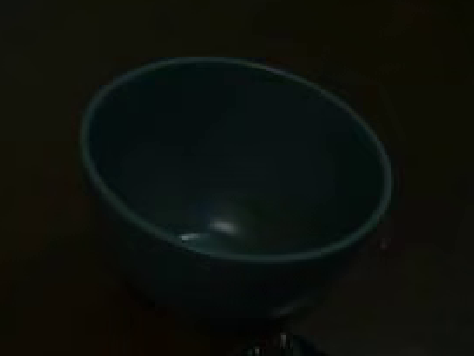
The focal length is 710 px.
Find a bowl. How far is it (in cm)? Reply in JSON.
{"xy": [238, 183], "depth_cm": 29.2}
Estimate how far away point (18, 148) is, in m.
0.32
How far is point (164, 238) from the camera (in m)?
0.21
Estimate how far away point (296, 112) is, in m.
0.28
